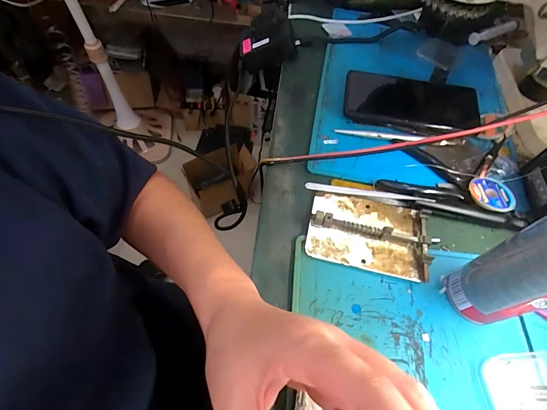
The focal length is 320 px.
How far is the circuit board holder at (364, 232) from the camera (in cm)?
31.5
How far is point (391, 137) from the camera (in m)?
0.39
